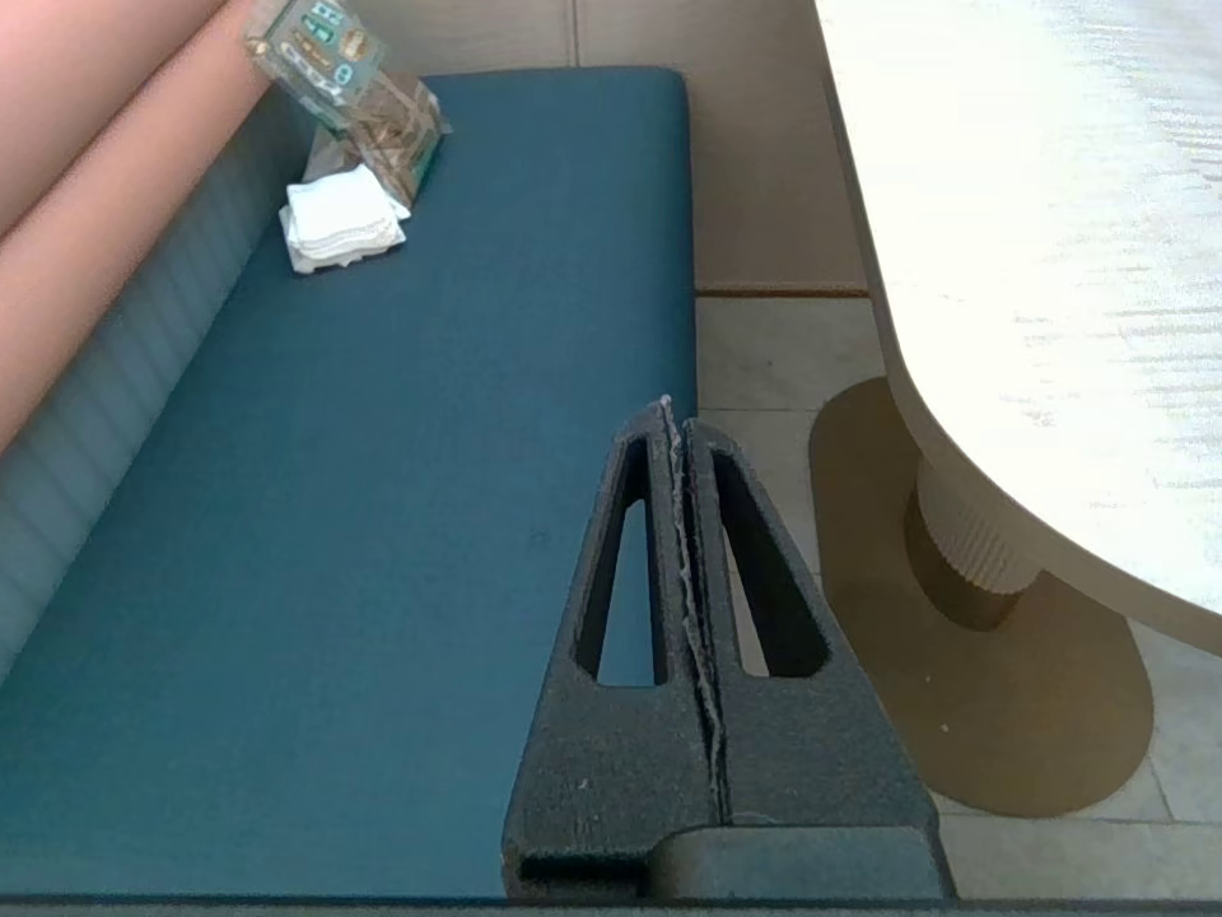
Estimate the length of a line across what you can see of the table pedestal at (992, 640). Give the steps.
Real size ≈ 76.8 cm
Edge pixels: (855, 386), (1081, 806)
Apparent size = √((1081 − 855)² + (806 − 386)²) = 477 px
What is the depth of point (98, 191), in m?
0.73
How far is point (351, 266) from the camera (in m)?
1.04
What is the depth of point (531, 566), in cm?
72.0
